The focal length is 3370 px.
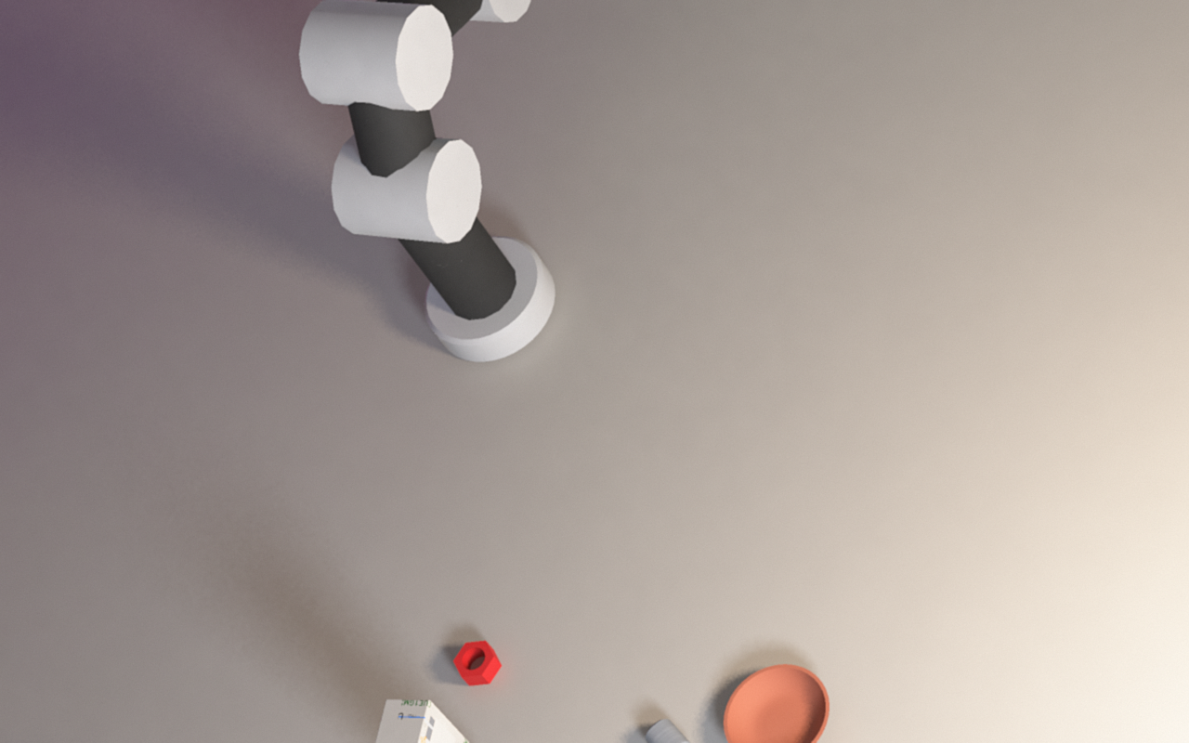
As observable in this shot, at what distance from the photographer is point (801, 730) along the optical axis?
2.648 meters

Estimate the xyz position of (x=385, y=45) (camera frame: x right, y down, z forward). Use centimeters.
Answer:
(-16.9, -26.4, 273.0)

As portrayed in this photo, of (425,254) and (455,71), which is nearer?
(425,254)

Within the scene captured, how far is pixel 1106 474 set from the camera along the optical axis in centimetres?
267.0

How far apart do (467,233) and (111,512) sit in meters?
0.441

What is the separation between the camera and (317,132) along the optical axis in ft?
10.480

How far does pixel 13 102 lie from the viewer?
3375 millimetres

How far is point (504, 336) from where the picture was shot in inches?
115.67

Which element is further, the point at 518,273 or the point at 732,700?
the point at 518,273

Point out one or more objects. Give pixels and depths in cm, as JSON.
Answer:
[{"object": "bowl", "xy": [777, 707], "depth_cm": 266.7}]

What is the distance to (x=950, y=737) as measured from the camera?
2599 mm

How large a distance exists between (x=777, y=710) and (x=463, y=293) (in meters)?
0.494

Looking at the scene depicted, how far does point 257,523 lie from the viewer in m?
2.971

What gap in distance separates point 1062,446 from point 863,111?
410 millimetres

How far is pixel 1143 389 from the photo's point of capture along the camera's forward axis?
2.699 meters

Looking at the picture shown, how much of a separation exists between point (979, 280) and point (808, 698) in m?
0.399

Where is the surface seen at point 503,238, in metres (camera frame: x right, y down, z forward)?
(-0.080, -0.118, 2.990)

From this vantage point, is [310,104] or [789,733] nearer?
[789,733]
